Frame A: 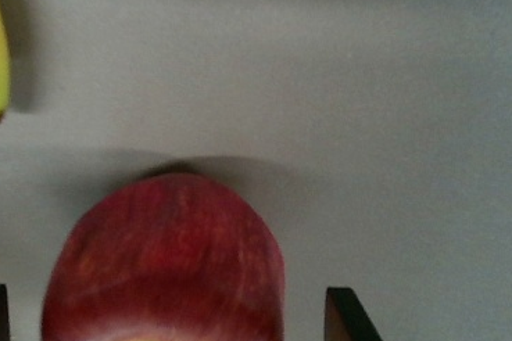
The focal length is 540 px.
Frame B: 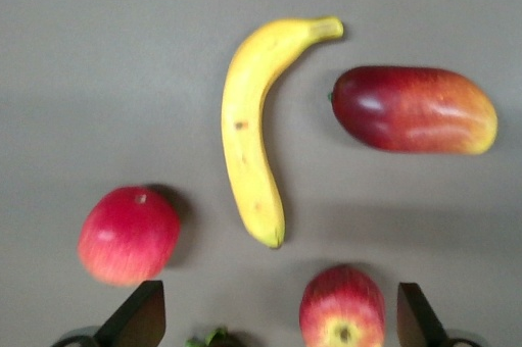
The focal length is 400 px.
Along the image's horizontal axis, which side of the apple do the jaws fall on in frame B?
left
